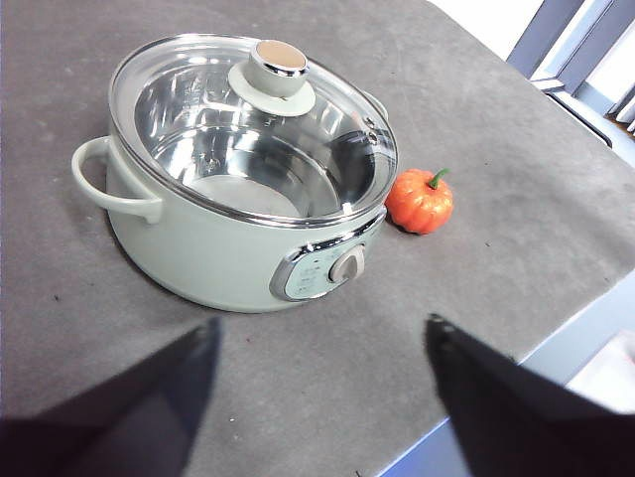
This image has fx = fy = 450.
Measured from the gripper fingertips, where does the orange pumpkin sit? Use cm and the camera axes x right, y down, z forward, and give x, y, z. (11.1, -6.5, 39.3)
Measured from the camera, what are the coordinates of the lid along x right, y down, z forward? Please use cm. (-8.4, -11.9, 47.8)
